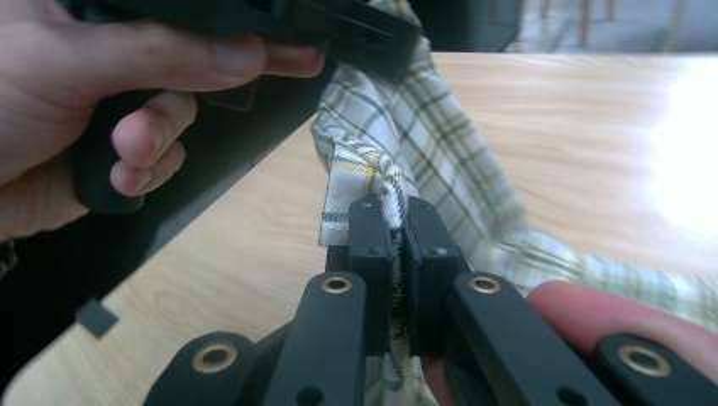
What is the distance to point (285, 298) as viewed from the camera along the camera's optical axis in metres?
0.283

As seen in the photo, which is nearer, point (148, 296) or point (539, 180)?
point (539, 180)

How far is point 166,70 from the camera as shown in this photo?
0.112 meters

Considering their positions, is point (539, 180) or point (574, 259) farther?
point (539, 180)

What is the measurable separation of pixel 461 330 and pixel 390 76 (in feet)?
0.359

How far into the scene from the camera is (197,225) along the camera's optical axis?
383 mm

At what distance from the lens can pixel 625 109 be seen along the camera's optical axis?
33.5 centimetres

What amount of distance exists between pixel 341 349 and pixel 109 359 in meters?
0.317

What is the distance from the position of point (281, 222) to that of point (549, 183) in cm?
23.5

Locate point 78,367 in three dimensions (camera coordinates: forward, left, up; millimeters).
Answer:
(287, 220, -130)

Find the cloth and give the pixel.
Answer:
[424, 127]

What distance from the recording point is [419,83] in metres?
0.168

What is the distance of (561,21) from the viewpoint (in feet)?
5.844

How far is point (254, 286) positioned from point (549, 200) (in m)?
0.243

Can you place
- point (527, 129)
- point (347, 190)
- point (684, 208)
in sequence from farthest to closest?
point (527, 129) → point (684, 208) → point (347, 190)

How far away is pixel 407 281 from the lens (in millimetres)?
85

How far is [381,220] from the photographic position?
0.089m

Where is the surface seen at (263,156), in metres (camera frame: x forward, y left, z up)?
(0.486, 0.125, 0.061)
